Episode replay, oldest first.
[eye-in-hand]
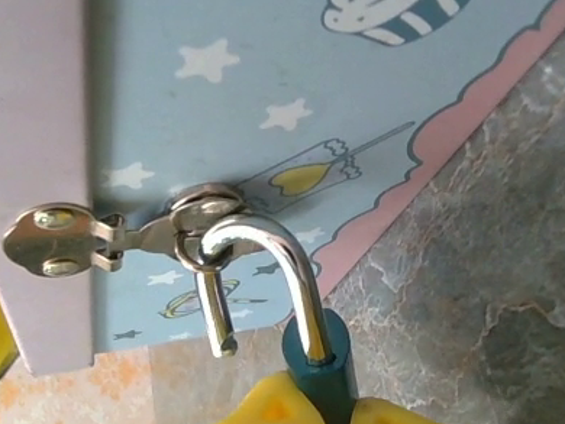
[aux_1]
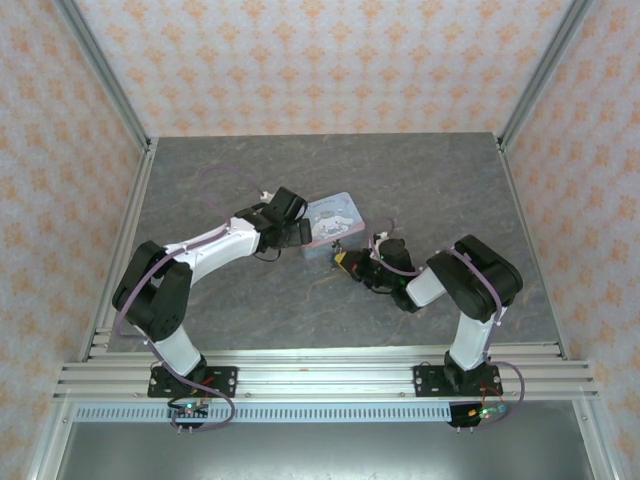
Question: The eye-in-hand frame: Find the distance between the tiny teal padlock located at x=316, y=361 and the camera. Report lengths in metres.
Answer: About 0.089 m.

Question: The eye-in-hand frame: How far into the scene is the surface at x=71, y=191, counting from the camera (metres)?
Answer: About 0.081 m.

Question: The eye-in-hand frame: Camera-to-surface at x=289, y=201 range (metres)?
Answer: About 0.101 m.

